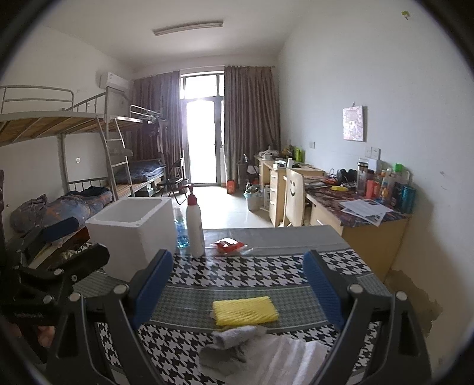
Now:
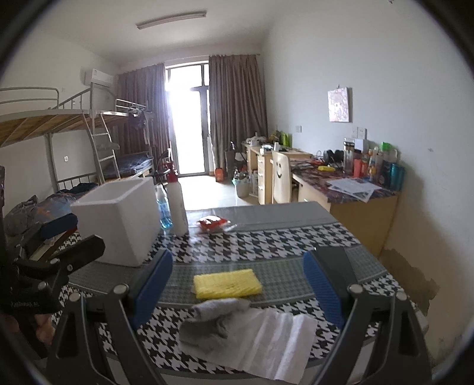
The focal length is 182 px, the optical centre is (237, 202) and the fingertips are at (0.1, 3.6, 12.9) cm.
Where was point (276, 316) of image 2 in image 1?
[290, 342]
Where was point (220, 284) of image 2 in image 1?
[239, 311]
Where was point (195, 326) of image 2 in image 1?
[215, 351]
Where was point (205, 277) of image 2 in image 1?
[224, 303]
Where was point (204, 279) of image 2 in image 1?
[223, 305]
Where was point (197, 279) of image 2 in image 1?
[217, 305]
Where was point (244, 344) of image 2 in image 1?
[260, 368]
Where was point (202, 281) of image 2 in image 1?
[221, 308]
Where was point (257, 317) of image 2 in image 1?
[273, 343]
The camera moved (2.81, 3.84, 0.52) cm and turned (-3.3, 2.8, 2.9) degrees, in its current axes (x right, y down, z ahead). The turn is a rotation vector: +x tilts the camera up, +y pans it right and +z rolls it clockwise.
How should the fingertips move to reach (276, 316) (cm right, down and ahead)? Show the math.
Match in image 1: (290, 342)
Lens distortion: too large to triangulate
Depth by eye: about 24.3 cm
Right of the camera: about 6.3 cm
Down from the camera: about 18.1 cm
From the fingertips = (right, down, depth) - fingertips = (6.3, 18.1, 24.3) - (0.1, 3.6, 12.9) = (6.2, 14.5, 11.4) cm
Between the fingers? no
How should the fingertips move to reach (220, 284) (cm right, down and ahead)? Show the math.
Match in image 1: (239, 311)
Lens distortion: too large to triangulate
Depth by eye: about 29.1 cm
Right of the camera: about -2.9 cm
Down from the camera: about 14.2 cm
From the fingertips = (right, down, depth) - fingertips = (-2.9, 14.2, 29.1) - (0.1, 3.6, 12.9) = (-3.0, 10.6, 16.2) cm
Between the fingers? no
